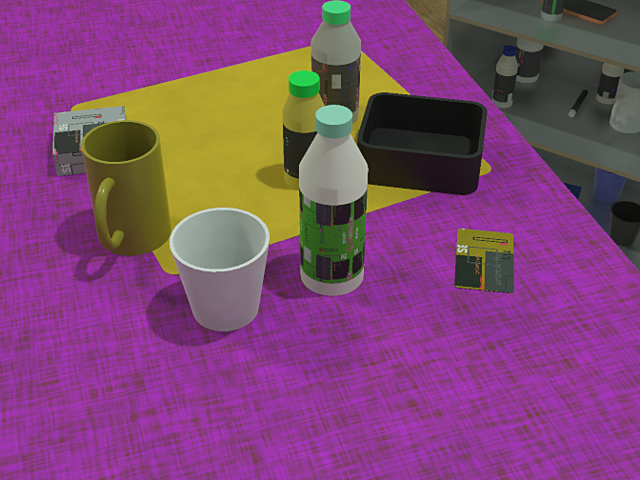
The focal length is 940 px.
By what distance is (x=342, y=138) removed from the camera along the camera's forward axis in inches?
30.21

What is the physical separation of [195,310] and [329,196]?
0.505ft

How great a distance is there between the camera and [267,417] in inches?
29.42

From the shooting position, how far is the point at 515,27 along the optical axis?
6.540ft

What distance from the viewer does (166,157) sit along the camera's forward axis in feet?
3.350

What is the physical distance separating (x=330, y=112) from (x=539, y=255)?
10.50 inches

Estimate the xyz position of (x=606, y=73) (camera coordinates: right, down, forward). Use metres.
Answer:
(0.660, -0.383, 2.179)

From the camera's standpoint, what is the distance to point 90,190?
0.868 m

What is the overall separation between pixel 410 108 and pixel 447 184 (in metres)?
0.118

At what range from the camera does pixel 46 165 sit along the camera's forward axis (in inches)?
39.80

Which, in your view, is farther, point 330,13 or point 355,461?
point 330,13

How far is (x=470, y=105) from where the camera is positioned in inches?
40.16

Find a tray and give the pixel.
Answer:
[423, 133]

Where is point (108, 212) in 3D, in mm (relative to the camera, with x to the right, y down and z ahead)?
(-195, -25, 867)

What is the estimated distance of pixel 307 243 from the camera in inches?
32.64

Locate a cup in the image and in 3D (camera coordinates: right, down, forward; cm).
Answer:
[219, 250], at (-9.0, 0.9, 84.1)

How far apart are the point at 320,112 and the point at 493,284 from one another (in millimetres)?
236

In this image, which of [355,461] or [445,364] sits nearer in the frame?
[355,461]

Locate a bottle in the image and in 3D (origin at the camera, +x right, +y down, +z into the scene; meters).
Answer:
(337, 57), at (0.019, -0.195, 1.009)
